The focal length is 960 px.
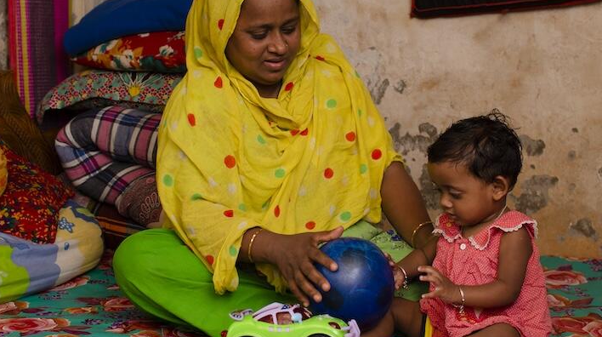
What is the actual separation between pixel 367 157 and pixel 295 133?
28 centimetres

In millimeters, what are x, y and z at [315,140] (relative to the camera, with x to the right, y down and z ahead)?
(48, -94, 3269)

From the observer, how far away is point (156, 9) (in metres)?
4.43

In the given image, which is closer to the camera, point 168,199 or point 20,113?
point 168,199

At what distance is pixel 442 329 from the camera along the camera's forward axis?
295cm

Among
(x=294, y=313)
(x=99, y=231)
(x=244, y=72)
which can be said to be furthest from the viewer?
(x=99, y=231)

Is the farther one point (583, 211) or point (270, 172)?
point (583, 211)

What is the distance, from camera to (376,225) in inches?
156

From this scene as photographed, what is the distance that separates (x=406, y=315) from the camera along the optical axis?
9.95 ft

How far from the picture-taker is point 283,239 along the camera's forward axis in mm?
2862

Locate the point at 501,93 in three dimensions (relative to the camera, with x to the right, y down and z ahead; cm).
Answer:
(91, -34, 439)

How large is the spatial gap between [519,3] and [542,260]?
1137mm

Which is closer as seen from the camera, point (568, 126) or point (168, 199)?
point (168, 199)

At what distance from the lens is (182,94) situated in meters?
3.26

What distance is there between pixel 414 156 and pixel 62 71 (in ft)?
6.20

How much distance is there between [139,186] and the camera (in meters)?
4.22

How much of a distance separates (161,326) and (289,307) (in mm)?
695

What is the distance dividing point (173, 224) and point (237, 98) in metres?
0.48

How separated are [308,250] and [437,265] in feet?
1.51

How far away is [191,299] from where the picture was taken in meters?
3.10

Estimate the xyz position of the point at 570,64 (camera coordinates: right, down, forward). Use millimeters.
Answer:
(1181, -457, 4248)

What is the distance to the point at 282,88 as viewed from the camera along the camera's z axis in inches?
131

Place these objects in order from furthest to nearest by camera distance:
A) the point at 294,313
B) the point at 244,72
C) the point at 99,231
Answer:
1. the point at 99,231
2. the point at 244,72
3. the point at 294,313
